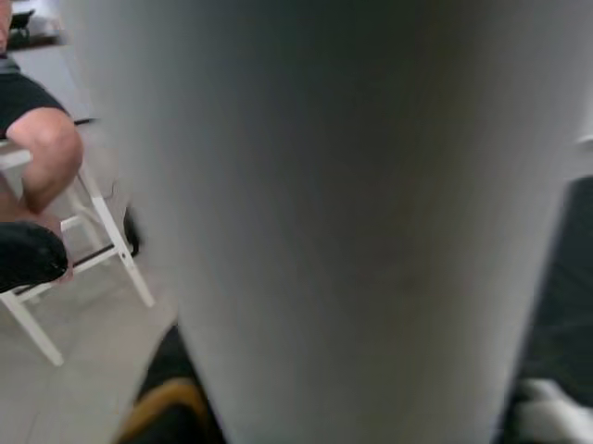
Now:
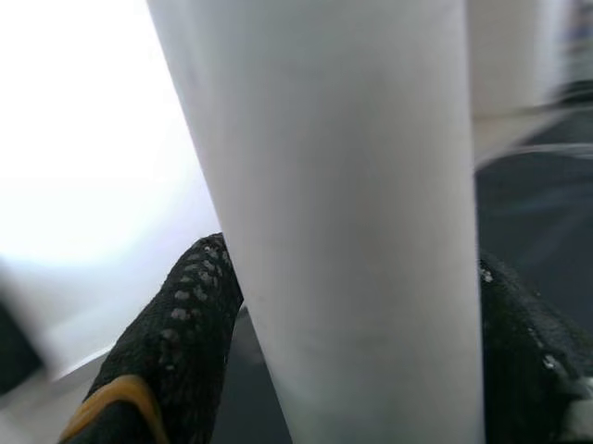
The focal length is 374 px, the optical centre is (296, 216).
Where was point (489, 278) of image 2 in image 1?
on the gripper
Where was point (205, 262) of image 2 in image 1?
on the gripper
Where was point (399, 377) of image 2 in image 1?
out of view
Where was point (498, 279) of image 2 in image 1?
on the gripper
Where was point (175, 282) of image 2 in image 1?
on the gripper
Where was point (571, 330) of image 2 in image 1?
on the gripper
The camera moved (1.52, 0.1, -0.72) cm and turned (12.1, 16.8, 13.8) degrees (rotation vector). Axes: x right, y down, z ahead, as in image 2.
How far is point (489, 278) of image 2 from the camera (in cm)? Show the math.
In image 1: it moves with the camera, so can't triangulate
Depth ≈ 6.5 cm
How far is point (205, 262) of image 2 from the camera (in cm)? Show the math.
In image 1: it moves with the camera, so can't triangulate
Depth ≈ 7.2 cm
